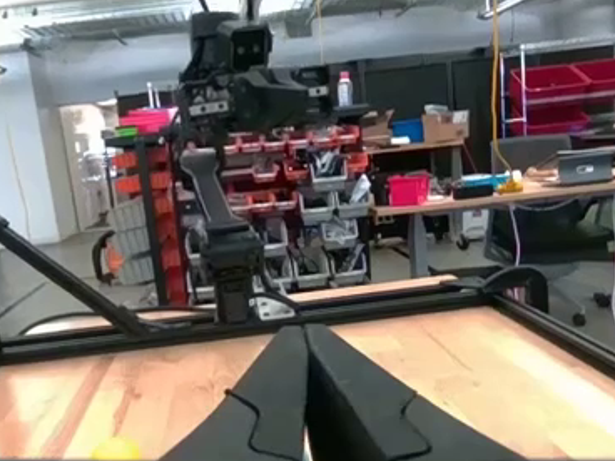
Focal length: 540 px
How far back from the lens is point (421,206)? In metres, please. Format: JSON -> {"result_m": 2.418}
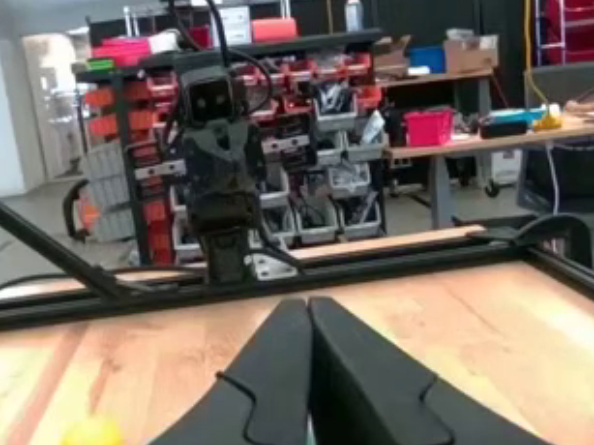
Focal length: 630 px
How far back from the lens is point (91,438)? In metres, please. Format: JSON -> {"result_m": 0.417}
